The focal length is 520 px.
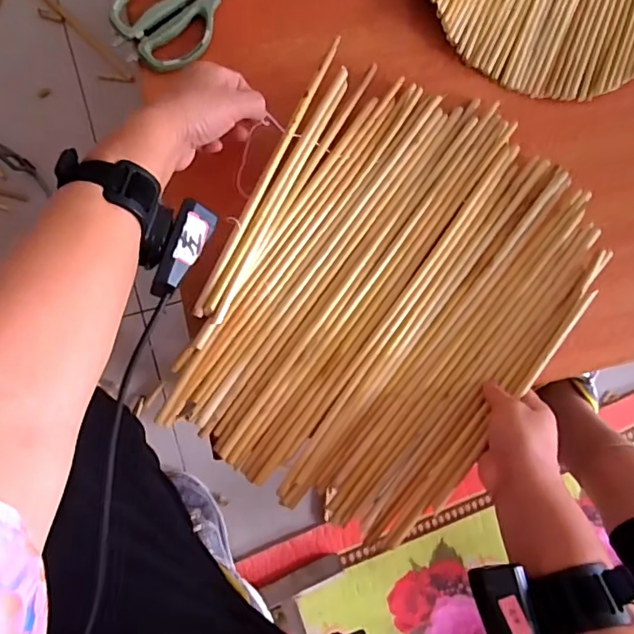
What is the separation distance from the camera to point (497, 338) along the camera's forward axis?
1.692 feet

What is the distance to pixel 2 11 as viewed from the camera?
739 millimetres

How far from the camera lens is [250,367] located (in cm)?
49.5

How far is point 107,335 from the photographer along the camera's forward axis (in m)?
0.304

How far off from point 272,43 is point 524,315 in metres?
0.378

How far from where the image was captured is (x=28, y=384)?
0.773 ft

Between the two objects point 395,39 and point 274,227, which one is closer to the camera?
point 274,227

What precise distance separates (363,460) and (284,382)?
0.104 metres

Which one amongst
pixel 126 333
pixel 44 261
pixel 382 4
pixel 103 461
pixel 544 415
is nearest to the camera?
pixel 44 261

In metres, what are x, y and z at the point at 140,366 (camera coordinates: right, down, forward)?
(-0.246, 0.069, 0.702)

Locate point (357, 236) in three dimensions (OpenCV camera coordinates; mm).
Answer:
(40, -83, 529)

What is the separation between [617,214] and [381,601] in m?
0.570

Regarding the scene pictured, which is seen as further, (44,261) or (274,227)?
(274,227)

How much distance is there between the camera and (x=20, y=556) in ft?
0.627

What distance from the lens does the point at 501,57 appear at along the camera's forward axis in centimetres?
57.4

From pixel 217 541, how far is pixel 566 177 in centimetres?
57.7

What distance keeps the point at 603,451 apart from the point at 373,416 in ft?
0.920

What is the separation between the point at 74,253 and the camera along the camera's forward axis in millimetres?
280

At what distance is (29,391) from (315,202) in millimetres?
341

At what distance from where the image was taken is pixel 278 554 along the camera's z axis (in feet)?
2.280

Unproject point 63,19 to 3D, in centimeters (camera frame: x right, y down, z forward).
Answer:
(-38.6, -45.2, 75.1)

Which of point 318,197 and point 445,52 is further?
point 445,52

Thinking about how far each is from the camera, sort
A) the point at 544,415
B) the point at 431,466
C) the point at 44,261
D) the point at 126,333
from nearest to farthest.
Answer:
the point at 44,261 < the point at 544,415 < the point at 431,466 < the point at 126,333
